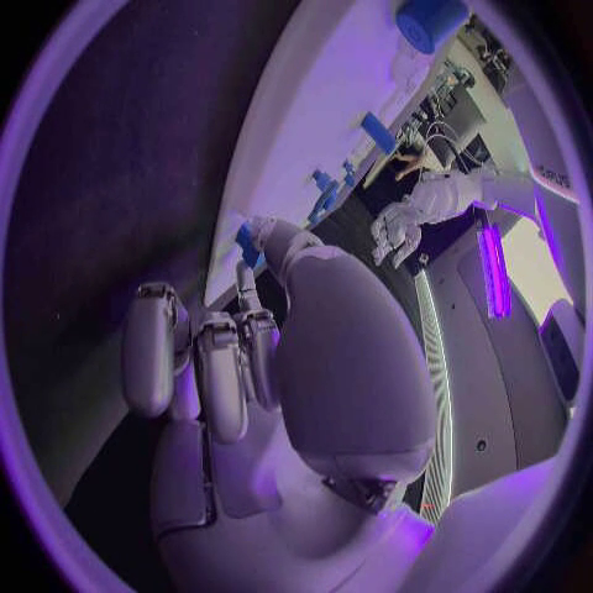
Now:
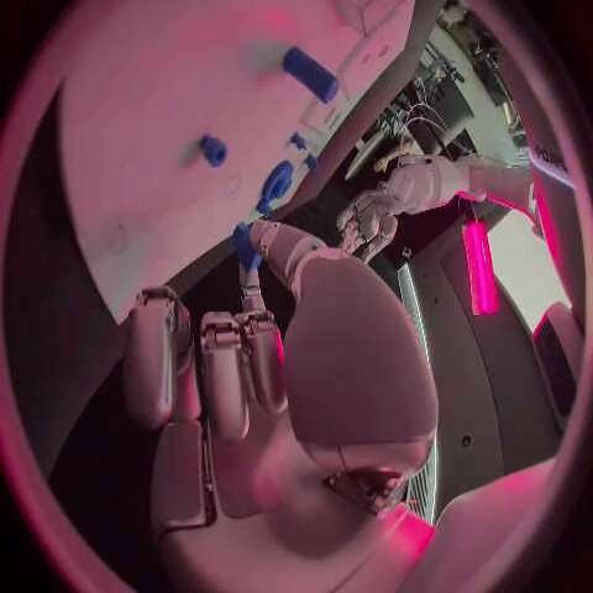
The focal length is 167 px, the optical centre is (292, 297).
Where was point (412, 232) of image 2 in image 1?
[432, 240]
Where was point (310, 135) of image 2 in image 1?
[354, 159]
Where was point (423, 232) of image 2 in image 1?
[439, 238]
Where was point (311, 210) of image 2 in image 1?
[333, 218]
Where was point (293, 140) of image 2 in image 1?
[344, 165]
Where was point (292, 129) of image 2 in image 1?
[345, 157]
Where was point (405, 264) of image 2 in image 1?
[423, 270]
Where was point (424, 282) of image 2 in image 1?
[441, 288]
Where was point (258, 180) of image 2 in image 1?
[316, 196]
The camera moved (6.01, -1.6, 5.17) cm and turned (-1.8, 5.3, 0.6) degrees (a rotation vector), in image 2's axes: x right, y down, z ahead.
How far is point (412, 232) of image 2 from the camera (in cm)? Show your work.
In image 1: (432, 240)
Lens distortion: too large to triangulate
Estimated depth: about 216.9 cm
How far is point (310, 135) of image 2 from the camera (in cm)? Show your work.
In image 1: (354, 159)
Lens distortion: too large to triangulate
Estimated depth: about 21.0 cm
